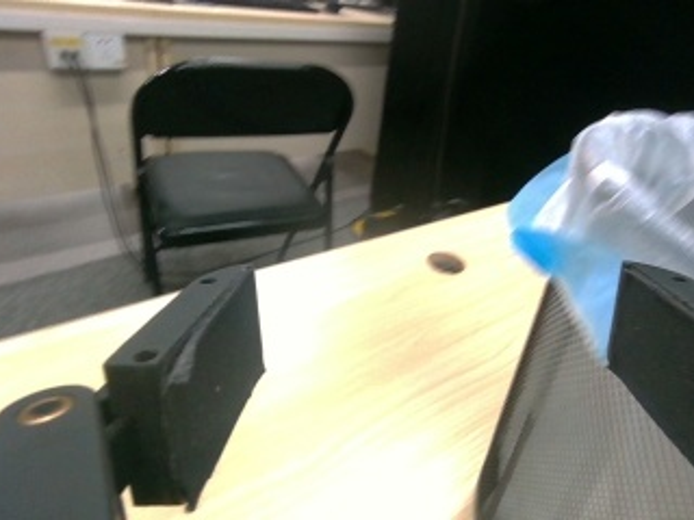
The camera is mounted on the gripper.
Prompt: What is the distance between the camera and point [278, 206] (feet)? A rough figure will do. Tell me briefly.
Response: Close to 4 ft.

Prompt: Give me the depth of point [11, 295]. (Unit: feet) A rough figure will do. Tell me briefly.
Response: I'd estimate 5 ft.

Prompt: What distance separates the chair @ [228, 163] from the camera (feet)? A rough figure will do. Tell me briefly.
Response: Depth: 4 ft.

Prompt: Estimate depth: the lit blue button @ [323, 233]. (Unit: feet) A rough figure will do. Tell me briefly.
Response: The camera can't see the lit blue button from here.

